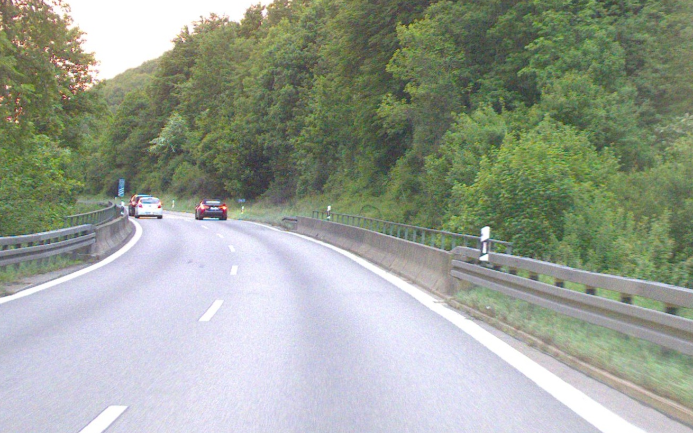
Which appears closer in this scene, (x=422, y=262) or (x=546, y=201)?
(x=422, y=262)

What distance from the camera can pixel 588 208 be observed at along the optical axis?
66409mm

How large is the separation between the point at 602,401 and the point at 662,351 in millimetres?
2238

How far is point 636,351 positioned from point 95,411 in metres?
5.99

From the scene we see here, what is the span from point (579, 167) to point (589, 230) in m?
3.37

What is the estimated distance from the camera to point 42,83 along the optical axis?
51.4m

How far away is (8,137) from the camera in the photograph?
5788 cm

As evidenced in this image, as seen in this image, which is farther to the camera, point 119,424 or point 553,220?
point 553,220

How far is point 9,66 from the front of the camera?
198ft

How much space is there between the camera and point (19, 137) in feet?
191

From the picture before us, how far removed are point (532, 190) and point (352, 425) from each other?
173ft

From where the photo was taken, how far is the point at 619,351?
18176mm

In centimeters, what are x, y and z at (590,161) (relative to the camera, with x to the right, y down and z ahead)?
(922, -206, 6826)

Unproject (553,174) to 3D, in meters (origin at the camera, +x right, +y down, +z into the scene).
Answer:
(7.59, -1.55, 66.45)

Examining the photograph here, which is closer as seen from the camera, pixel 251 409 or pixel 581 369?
pixel 251 409

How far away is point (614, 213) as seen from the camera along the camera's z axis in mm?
64834

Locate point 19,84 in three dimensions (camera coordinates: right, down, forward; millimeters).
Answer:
(-10932, -4374, 60827)

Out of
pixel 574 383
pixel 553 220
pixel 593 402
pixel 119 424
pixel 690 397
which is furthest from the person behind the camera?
pixel 553 220

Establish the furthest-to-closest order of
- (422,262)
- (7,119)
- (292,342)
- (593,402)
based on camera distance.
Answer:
(7,119), (422,262), (292,342), (593,402)

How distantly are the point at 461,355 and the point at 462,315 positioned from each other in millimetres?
7272

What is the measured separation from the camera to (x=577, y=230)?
66.9 meters

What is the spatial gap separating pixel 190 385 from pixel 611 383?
404 cm

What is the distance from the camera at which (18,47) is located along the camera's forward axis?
51.7m
